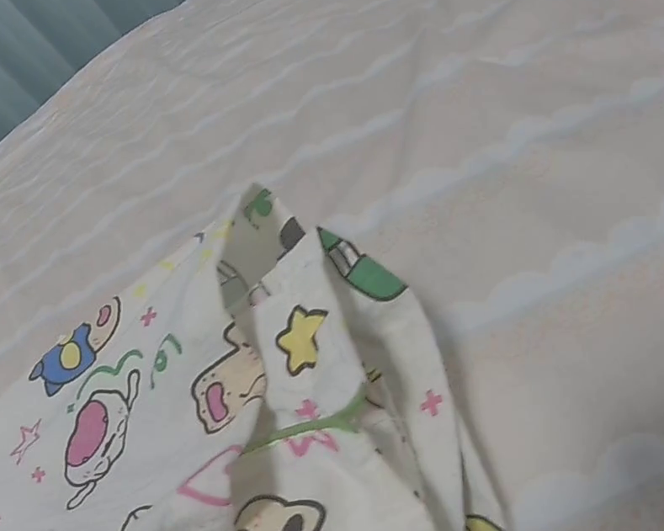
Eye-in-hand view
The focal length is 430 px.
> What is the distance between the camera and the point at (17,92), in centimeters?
approximately 120 cm
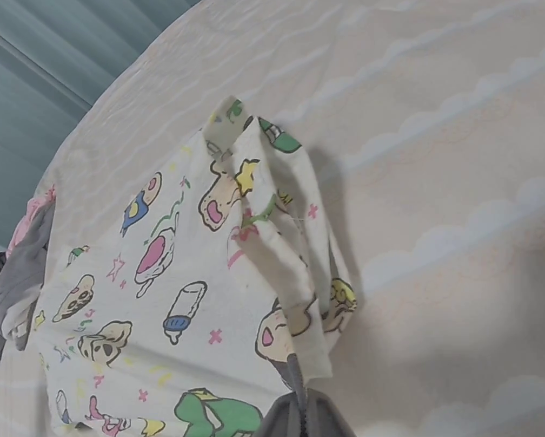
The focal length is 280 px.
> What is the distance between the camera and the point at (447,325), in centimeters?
approximately 10 cm
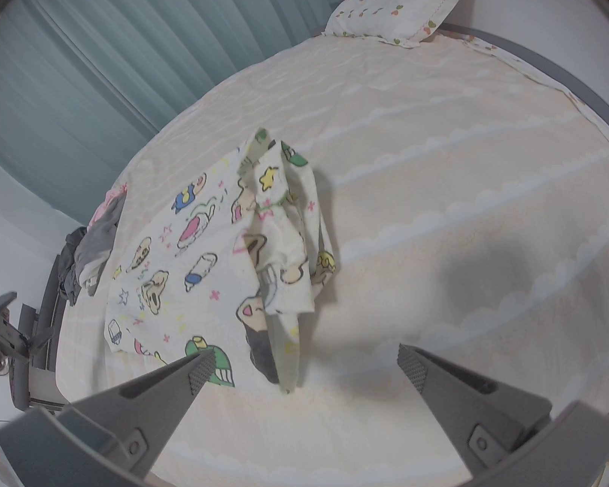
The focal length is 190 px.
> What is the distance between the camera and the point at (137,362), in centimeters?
approximately 17 cm
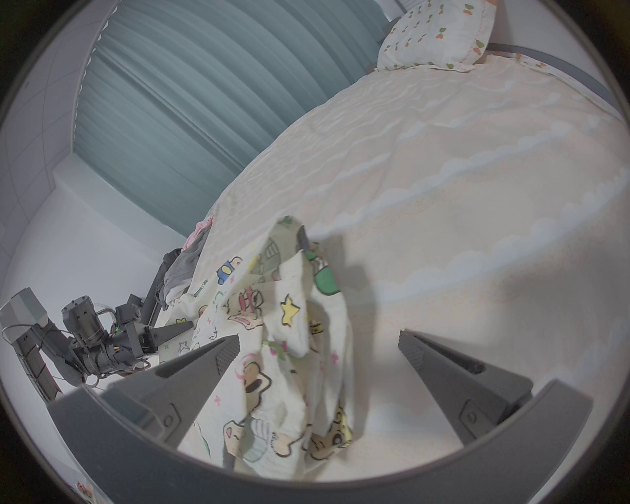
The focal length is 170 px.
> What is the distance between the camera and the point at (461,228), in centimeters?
approximately 9 cm
